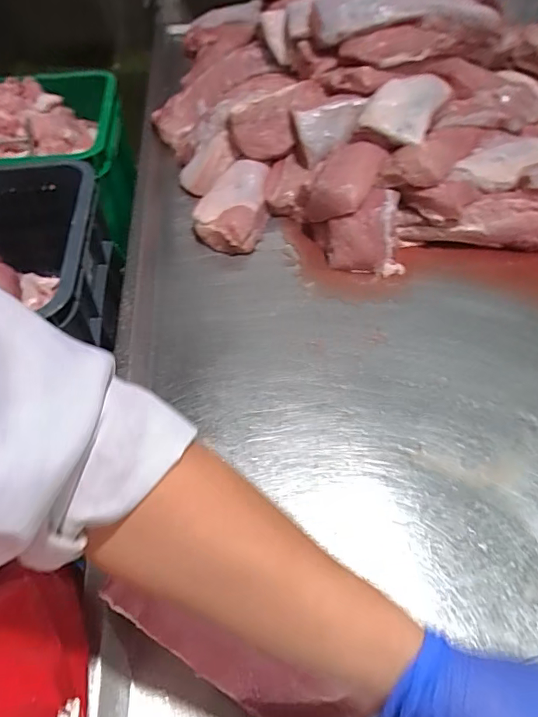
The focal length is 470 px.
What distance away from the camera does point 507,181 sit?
885 millimetres

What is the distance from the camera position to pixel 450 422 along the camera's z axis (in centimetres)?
62.8

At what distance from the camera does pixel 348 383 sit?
2.216 feet

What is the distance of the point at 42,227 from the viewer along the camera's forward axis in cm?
79.9

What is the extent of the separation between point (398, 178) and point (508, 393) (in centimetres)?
41.7

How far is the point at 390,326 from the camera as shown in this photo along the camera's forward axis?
0.751 m

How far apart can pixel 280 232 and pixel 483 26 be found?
0.603 meters

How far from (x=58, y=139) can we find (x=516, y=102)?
2.999ft

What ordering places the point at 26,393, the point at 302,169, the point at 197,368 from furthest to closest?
the point at 302,169
the point at 197,368
the point at 26,393

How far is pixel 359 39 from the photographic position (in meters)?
0.912

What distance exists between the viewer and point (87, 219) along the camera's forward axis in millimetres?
639

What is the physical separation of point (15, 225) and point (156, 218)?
0.872ft

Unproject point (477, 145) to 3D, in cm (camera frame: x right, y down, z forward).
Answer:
(41.8, -42.8, 94.1)

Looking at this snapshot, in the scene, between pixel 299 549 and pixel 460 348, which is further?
pixel 460 348

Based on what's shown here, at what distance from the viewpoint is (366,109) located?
34.76 inches

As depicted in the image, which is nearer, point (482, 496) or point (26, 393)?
point (26, 393)

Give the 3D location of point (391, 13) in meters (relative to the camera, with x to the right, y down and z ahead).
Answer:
(0.241, -0.676, 0.919)

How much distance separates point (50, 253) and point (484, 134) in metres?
0.873

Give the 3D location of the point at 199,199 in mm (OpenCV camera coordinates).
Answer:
(-144, -329, 971)

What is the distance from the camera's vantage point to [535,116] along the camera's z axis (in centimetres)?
99.7

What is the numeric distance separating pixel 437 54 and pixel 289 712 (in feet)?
3.723

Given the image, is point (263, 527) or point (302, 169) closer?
point (263, 527)

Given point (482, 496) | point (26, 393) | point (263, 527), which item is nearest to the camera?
point (26, 393)
